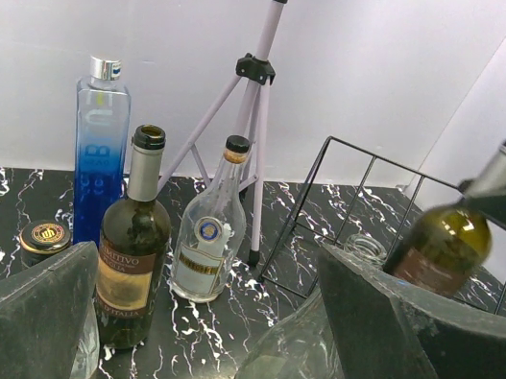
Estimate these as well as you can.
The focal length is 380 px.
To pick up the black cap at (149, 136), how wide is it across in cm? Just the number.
2.8
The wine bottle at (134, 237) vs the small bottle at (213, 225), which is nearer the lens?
wine bottle
